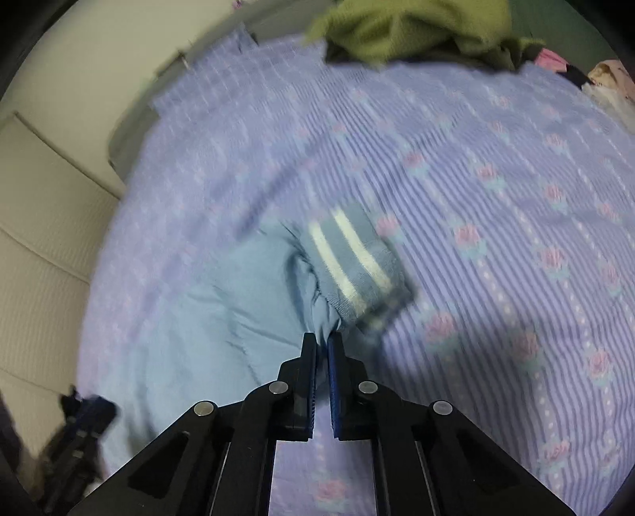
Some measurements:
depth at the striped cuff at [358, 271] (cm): 13.9
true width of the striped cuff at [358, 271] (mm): 47
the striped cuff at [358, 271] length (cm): 6.8
